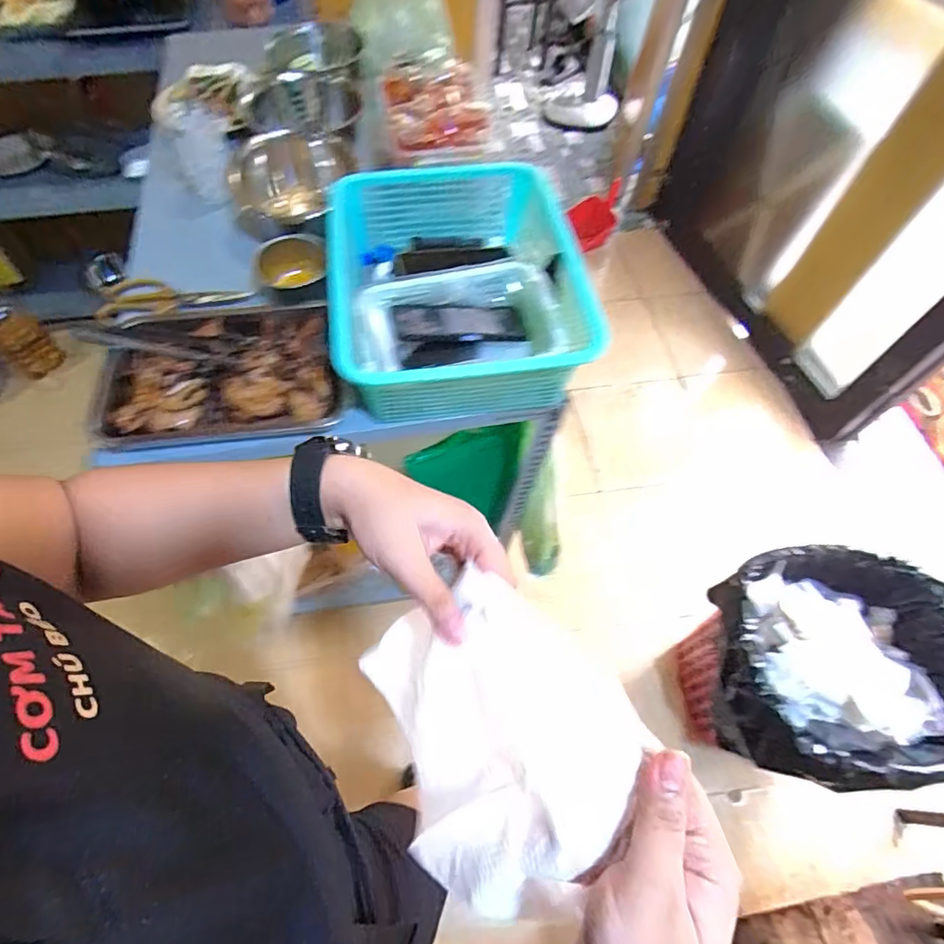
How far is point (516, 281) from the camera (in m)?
0.626
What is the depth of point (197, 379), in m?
0.632
